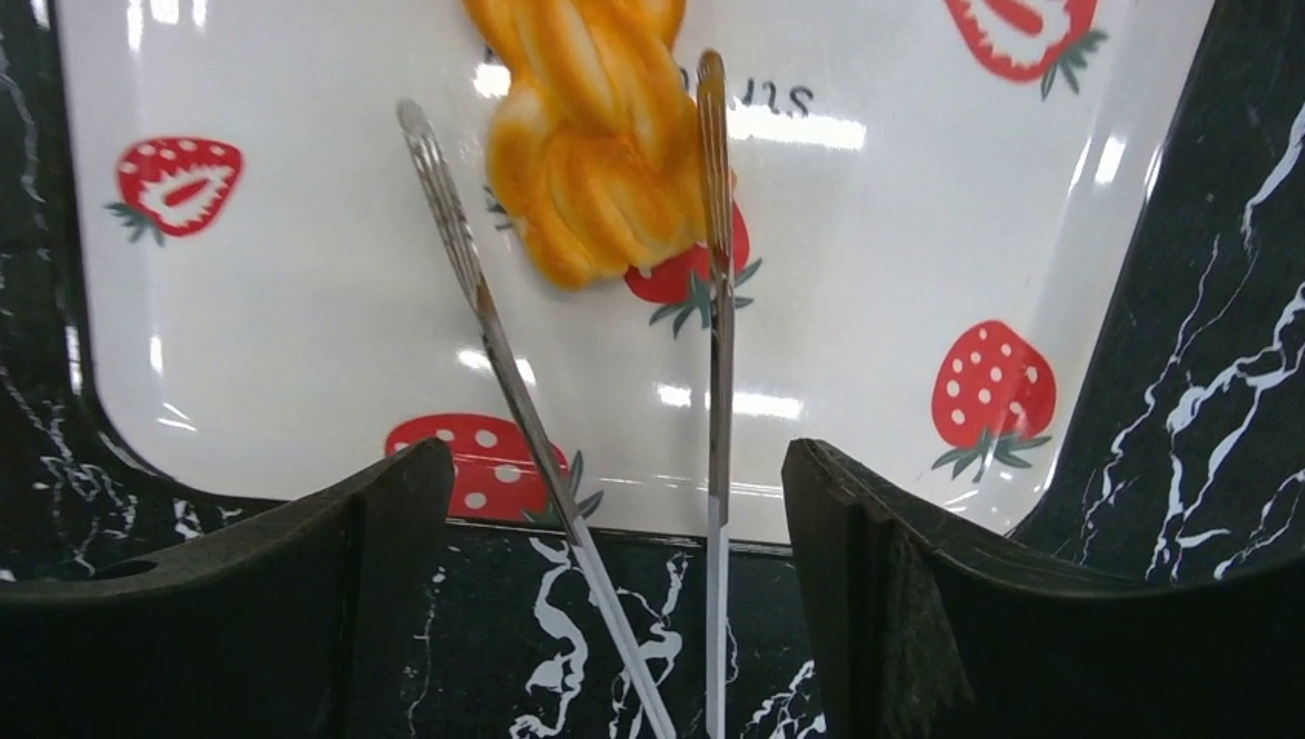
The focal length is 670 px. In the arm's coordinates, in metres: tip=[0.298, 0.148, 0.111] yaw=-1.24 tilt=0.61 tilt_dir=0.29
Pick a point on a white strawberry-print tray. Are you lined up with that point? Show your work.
White strawberry-print tray: pixel (948, 123)
Going straight down, the gripper lands at: (615, 353)
Error right in the picture: about 0.114 m
Error up in the picture: about 0.080 m
Picture right, in the arm's axes = (cos(yaw), sin(yaw)) = (cos(-1.24), sin(-1.24)) = (0.325, -0.946)
Picture up, in the arm's axes = (-sin(yaw), cos(yaw)) = (0.946, 0.325)
Move = error right * picture right + error up * picture up = 0.114 * (0.325, -0.946) + 0.080 * (0.946, 0.325) = (0.113, -0.082) m
Goal = tip + move = (0.298, 0.148) + (0.113, -0.082) = (0.411, 0.066) m
Distance to move = sqrt(0.113^2 + (-0.082)^2) = 0.140 m
Lined up (within 0.02 m)? 0.140 >= 0.02, so no
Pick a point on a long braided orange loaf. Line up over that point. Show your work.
Long braided orange loaf: pixel (591, 150)
Going straight down, the gripper lands at: (615, 353)
Error right in the picture: about -0.007 m
Error up in the picture: about 0.069 m
Picture right, in the arm's axes = (cos(yaw), sin(yaw)) = (cos(-1.24), sin(-1.24)) = (0.325, -0.946)
Picture up, in the arm's axes = (-sin(yaw), cos(yaw)) = (0.946, 0.325)
Move = error right * picture right + error up * picture up = -0.007 * (0.325, -0.946) + 0.069 * (0.946, 0.325) = (0.063, 0.029) m
Goal = tip + move = (0.298, 0.148) + (0.063, 0.029) = (0.361, 0.177) m
Distance to move = sqrt(0.063^2 + 0.029^2) = 0.069 m
Lined up before moving (within 0.02 m)? 0.069 >= 0.02, so no
